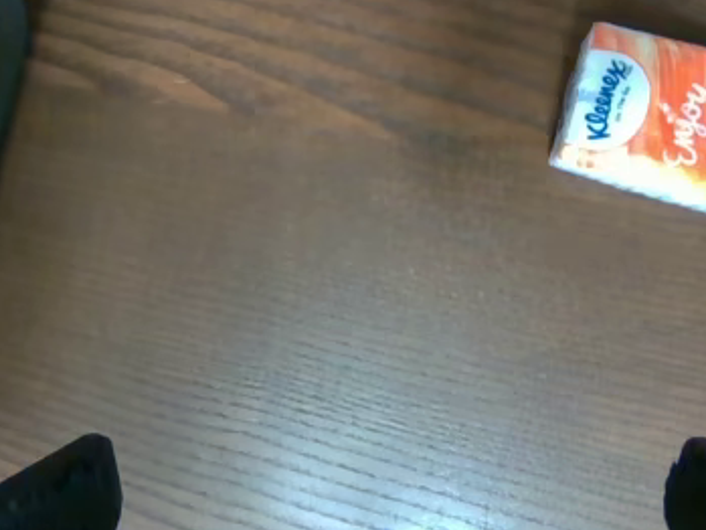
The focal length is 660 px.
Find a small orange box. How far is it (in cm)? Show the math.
Location: (674, 106)
Edge pixels: (652, 197), (695, 45)
Size in the image = √((695 − 652)² + (197 − 45)²) = 158 px
Actual size ≈ 5.5 cm
Distance = focal length × actual size / size in the image = 660 × 5.5 / 158 = 23.0 cm
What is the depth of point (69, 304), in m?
0.288
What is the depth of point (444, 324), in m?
0.271
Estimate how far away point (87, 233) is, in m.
0.287
